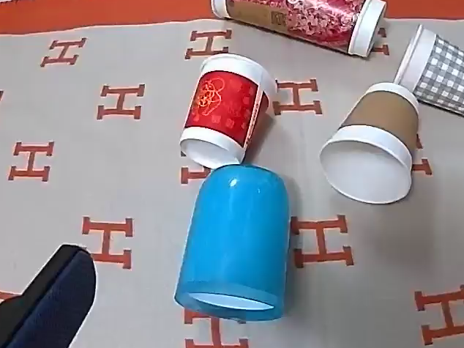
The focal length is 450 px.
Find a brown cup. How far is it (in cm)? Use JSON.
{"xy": [373, 151], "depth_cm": 34.3}
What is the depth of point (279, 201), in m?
0.33
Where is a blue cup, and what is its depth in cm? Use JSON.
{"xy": [234, 242], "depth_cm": 29.1}
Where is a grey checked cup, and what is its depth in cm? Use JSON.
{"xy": [446, 74], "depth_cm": 39.5}
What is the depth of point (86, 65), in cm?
47.5
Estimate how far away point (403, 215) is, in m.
0.37
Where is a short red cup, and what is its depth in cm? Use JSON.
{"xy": [227, 110], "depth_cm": 36.2}
